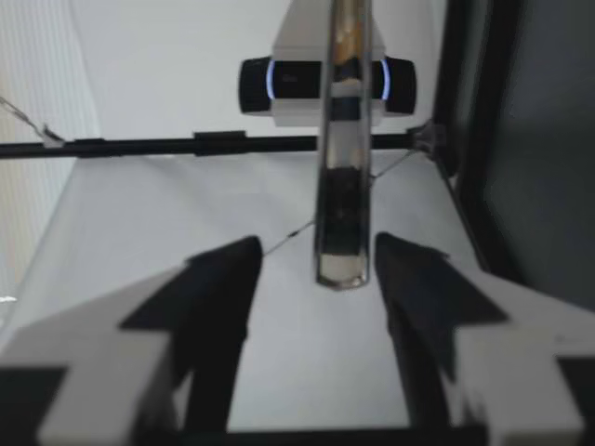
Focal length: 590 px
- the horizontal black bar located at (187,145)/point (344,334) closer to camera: point (344,334)
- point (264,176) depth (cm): 90.6
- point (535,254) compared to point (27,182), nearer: point (535,254)
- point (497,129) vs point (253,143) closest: point (497,129)
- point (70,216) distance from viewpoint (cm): 83.5
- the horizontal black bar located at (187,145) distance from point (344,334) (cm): 42.9
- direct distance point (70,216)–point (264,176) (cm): 28.4
